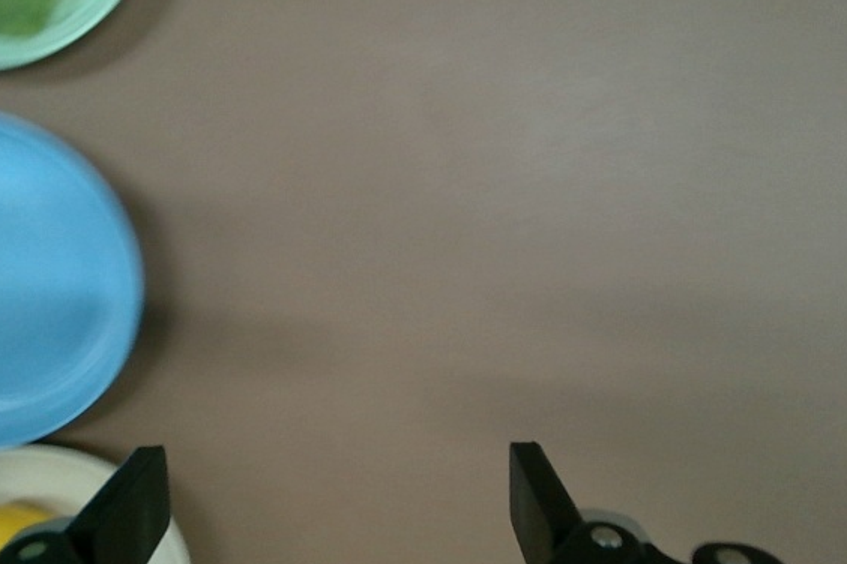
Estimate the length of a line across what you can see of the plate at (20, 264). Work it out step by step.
Actual size ≈ 19.0 cm
Edge pixels: (18, 120), (18, 443)
Size in pixels = 443 - 120 = 323 px
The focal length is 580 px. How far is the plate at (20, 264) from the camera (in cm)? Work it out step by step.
Distance = focal length · actual size / size in pixels = 580 · 19.0 / 323 = 34.1 cm
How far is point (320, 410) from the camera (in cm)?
37.6
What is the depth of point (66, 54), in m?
0.329
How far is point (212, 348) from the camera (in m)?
0.364
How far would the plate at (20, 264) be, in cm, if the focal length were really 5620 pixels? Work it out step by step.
Distance = focal length · actual size / size in pixels = 5620 · 19.0 / 323 = 330.6 cm
